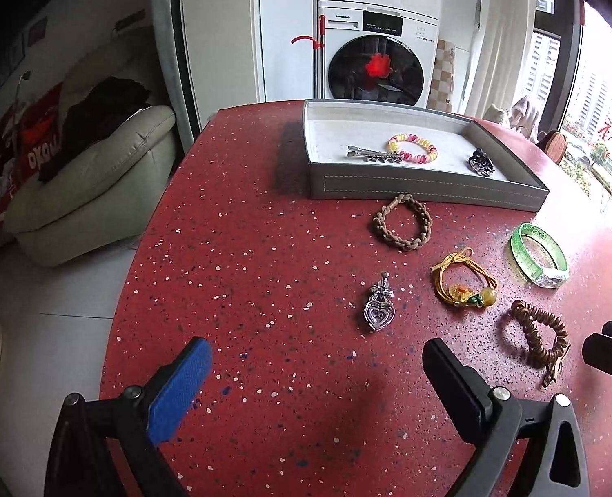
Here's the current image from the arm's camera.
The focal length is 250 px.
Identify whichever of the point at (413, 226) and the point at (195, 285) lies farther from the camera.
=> point at (413, 226)
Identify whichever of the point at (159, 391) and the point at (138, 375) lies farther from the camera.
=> point at (138, 375)
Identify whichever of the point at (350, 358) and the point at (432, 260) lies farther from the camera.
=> point at (432, 260)
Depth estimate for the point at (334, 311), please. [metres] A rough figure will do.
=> 0.15
